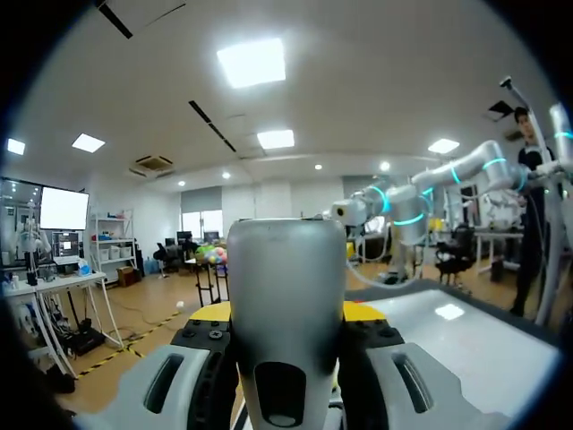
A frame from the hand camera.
Measured from the camera, the farther of the surface at <306, 224> and the surface at <218, 152> is the surface at <218, 152>.
The surface at <254, 176> appears at a camera distance of 4.8 metres.
Of the surface at <144, 259> and the probe at <286, 287>, the lower depth value goes to the probe at <286, 287>.
